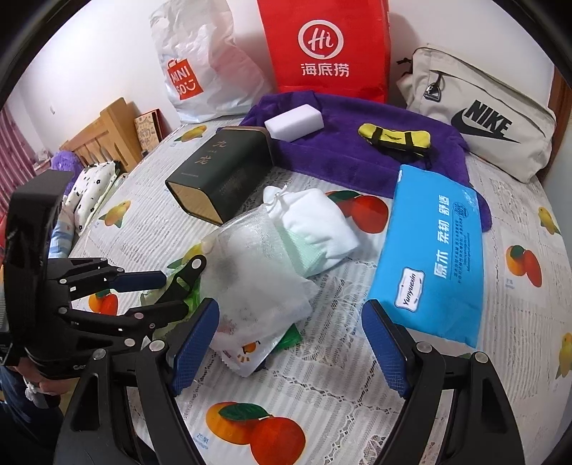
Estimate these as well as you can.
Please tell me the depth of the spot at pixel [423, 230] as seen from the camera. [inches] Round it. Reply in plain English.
Looks like 6 inches.

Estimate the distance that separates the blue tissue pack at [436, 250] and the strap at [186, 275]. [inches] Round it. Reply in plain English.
Roughly 8 inches.

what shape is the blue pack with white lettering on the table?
rectangular block

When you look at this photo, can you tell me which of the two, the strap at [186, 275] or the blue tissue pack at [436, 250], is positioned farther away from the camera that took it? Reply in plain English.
The strap is the farther one.

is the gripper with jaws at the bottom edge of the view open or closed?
open

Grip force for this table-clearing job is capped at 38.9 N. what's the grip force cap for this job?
The grip force cap is 38.9 N.

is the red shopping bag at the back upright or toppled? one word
upright

